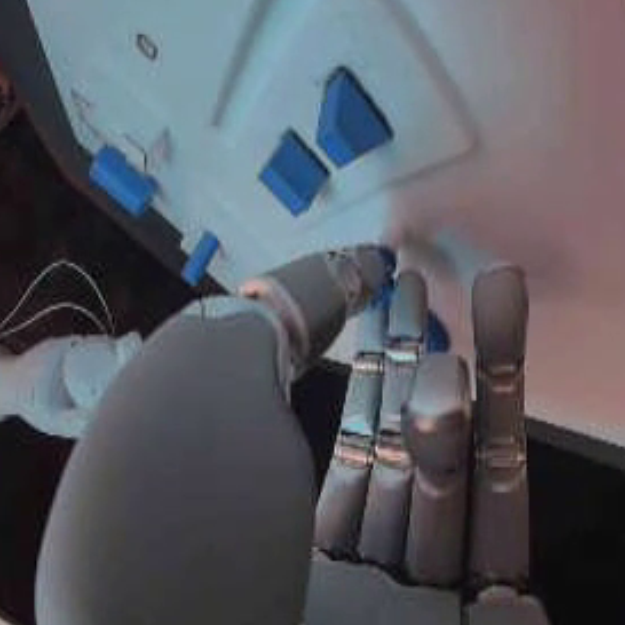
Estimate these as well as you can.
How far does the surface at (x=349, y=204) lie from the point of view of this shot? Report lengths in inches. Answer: 5.3 in
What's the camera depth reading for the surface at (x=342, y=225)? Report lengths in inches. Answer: 6.1 in
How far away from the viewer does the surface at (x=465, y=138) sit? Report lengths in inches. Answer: 3.2 in
